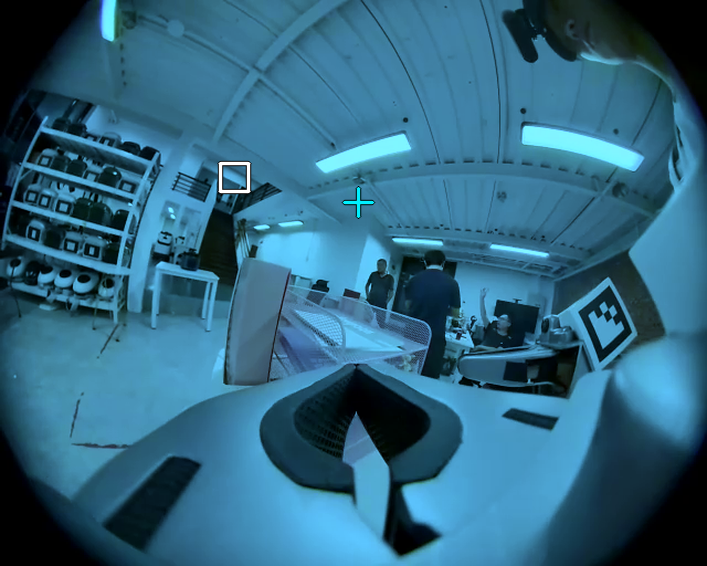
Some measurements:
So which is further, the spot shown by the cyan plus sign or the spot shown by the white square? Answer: The spot shown by the white square is farther.
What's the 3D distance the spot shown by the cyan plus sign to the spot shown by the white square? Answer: 6.08 m
